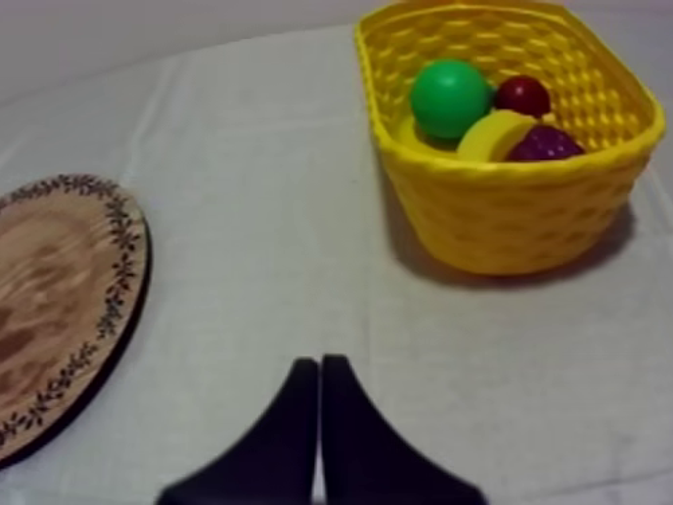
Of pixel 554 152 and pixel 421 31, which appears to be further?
pixel 421 31

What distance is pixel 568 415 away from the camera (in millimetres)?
254

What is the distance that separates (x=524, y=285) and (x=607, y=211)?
72 millimetres

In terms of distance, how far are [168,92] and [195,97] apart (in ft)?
0.147

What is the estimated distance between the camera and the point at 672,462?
0.728ft

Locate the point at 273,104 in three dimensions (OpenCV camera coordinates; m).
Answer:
(-0.062, -0.145, 0.494)

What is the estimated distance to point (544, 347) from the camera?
28.4cm

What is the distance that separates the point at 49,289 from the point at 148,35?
383 millimetres

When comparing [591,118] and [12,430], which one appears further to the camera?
[591,118]

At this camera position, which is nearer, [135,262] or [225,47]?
[135,262]

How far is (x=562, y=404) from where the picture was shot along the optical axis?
0.259 m

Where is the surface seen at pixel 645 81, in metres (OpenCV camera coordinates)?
(0.314, -0.175, 0.444)

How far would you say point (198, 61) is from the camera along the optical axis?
59.0 centimetres

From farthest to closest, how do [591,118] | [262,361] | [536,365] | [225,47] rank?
[225,47] → [591,118] → [262,361] → [536,365]

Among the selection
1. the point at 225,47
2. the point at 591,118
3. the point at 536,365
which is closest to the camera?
the point at 536,365

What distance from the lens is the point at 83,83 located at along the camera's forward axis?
0.622 m

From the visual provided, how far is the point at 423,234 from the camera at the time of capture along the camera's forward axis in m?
0.317

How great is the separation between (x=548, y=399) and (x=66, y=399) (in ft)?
0.965

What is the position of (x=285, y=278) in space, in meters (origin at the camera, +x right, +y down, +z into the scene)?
(-0.034, 0.018, 0.350)

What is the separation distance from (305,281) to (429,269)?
0.267 feet

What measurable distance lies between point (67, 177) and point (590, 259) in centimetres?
46.3

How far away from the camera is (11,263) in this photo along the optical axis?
0.409 m

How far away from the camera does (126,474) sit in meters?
0.270
